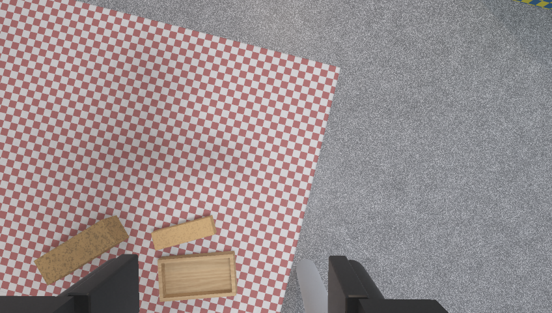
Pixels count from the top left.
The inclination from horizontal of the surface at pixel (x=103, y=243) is 0°.
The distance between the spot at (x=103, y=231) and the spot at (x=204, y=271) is 5.8 inches.
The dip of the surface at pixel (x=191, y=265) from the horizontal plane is 0°.
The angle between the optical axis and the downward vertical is 2°.
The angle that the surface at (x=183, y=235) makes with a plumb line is 90°.
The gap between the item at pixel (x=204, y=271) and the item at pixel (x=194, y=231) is 0.5 inches.
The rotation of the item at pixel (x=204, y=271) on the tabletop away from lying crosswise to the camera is 4°.
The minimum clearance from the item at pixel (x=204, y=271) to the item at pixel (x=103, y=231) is 2.2 inches.
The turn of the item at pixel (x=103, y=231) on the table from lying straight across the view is 32°.
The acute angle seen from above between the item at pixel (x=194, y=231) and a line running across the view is 15°.
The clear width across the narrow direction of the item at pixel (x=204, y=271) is 1.9 inches.
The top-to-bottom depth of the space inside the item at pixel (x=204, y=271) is 0.5 inches.
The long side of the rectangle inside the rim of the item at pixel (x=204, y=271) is 3.8 inches.
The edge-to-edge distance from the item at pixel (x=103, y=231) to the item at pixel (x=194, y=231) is 1.5 inches.
